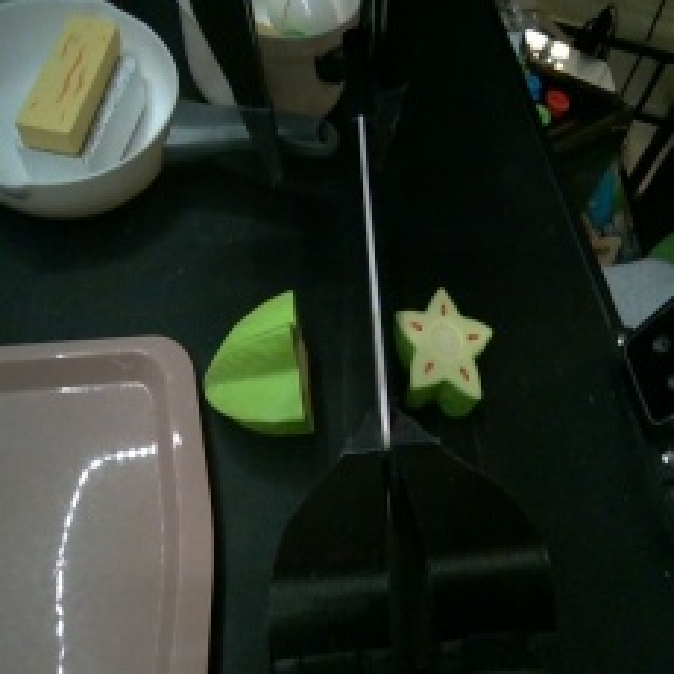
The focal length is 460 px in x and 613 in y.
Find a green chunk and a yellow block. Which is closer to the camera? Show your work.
Green chunk: pixel (256, 376), depth ≈ 19.2 cm
Yellow block: pixel (60, 106), depth ≈ 22.9 cm
Compare the depths: 19.2 < 22.9
Closer: green chunk
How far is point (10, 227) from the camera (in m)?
0.23
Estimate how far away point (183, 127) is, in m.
0.25
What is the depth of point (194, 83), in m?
0.29
